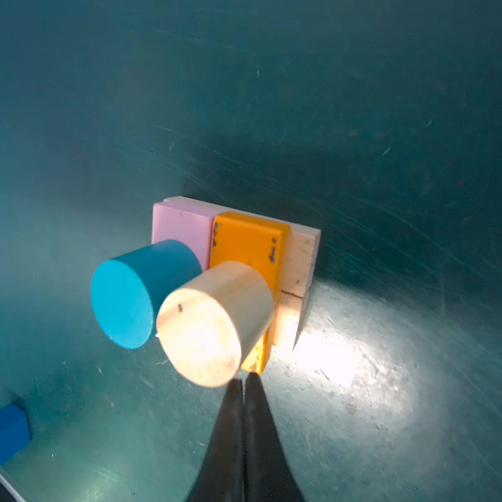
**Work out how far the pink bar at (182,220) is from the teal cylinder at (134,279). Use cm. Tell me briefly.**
Looks like 3.4 cm.

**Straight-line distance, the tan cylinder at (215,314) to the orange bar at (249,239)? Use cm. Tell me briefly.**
Around 3.4 cm, point to point.

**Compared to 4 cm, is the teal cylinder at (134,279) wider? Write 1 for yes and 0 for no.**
0

